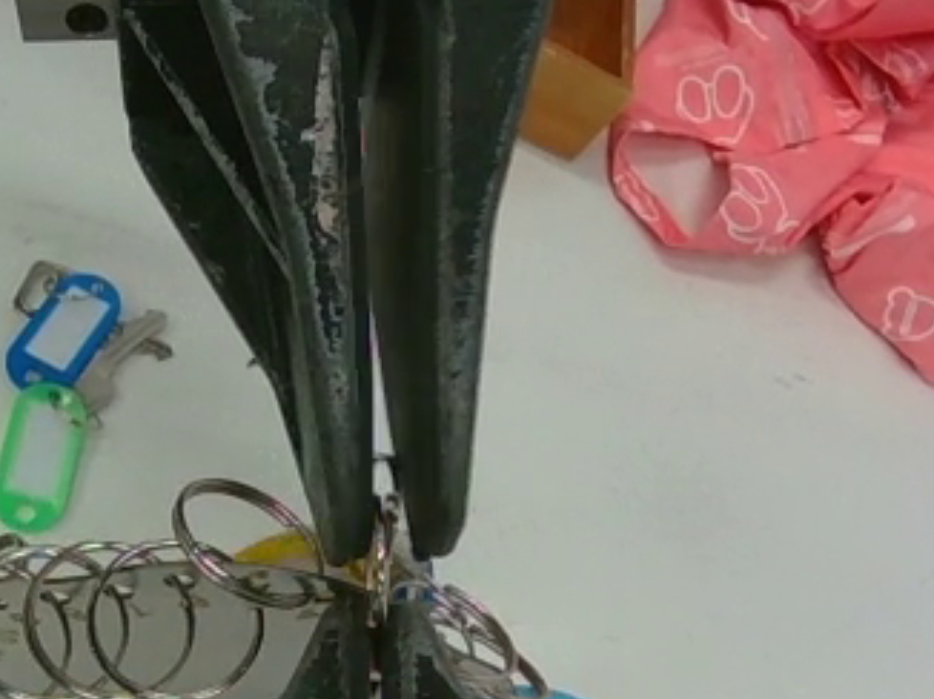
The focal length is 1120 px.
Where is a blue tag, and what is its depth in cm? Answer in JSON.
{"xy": [55, 350], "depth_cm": 35.0}
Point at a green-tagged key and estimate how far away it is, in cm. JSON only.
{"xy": [47, 425], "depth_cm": 33.9}
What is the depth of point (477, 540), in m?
0.405
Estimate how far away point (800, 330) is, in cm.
55.1
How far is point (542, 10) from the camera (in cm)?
12.2
